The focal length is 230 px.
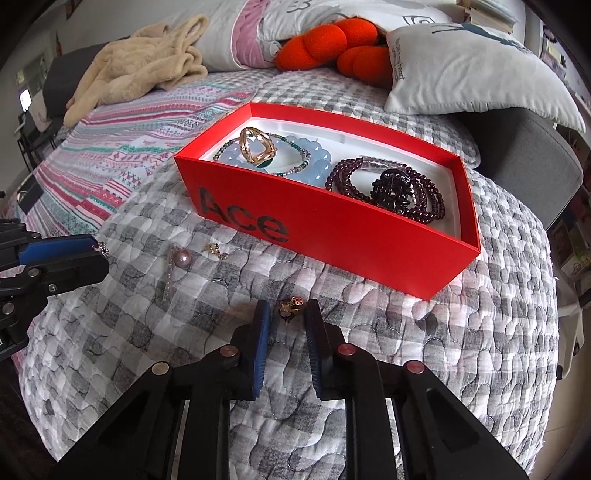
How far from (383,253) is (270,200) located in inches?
2.61

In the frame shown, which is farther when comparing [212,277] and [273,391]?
[212,277]

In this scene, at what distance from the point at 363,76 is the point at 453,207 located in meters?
0.526

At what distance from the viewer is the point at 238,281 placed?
138 millimetres

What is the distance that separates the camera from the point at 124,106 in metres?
0.529

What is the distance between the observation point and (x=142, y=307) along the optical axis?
0.401ft

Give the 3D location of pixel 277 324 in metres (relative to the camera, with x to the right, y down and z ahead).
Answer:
(-0.007, 0.041, 0.122)

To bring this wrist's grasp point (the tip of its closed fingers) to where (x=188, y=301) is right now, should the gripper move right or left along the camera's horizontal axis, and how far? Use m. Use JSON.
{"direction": "left", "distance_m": 0.063}

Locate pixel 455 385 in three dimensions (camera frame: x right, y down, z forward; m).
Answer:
(0.100, 0.082, 0.091)

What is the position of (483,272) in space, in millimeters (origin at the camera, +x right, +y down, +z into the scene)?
(158, 19, 133)

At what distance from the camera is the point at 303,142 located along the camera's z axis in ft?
0.493

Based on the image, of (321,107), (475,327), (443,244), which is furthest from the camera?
(321,107)

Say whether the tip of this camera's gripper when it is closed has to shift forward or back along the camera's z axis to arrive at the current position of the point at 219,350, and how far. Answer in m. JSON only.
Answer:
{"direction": "back", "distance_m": 0.051}

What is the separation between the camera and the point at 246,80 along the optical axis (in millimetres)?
555

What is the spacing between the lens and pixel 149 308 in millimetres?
123

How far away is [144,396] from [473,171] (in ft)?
1.238

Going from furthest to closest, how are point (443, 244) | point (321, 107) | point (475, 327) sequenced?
1. point (321, 107)
2. point (475, 327)
3. point (443, 244)

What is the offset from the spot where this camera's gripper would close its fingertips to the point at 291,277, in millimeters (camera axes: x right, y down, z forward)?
(0, -19, 10)

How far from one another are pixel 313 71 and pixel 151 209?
652 mm

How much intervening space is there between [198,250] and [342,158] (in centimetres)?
12.0

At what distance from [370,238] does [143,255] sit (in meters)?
0.155

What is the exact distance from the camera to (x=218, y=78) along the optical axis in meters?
0.572

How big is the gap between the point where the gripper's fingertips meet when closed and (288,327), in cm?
1.1

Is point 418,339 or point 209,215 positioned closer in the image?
point 418,339

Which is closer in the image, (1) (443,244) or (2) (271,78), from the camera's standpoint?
(1) (443,244)

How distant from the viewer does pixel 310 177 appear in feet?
0.420

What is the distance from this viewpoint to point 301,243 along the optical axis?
0.138m
